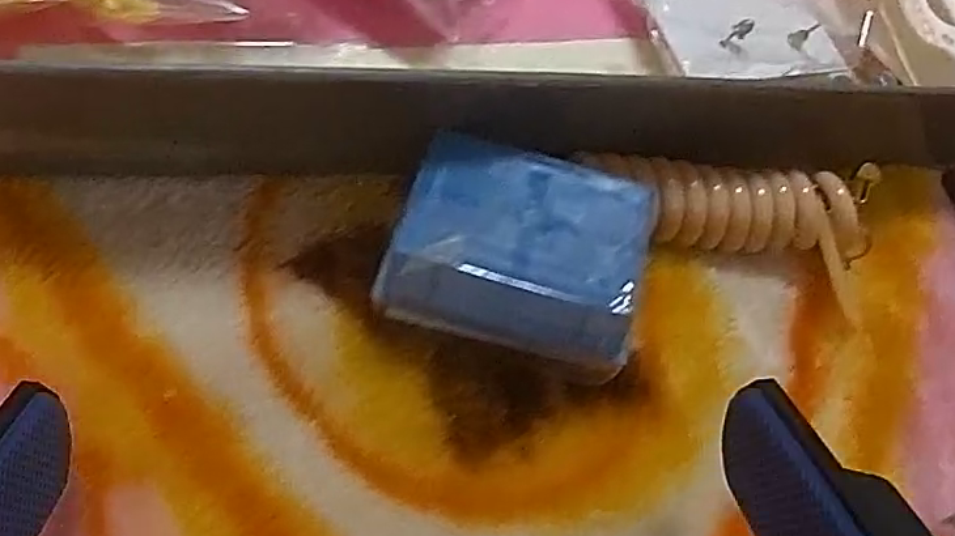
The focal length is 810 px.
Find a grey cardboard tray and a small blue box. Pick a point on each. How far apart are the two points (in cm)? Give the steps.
Grey cardboard tray: at (98, 110), depth ≈ 12.7 cm
Small blue box: at (520, 251), depth ≈ 12.6 cm
Difference across the image ≈ 7.2 cm
Depth difference = 12.7 − 12.6 = 0.1 cm
Total distance = √(difference across the image² + depth difference²) = √(7.2² + 0.1²) = 7.2 cm
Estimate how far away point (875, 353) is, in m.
0.156
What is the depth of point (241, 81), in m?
0.123
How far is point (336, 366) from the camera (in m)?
0.137
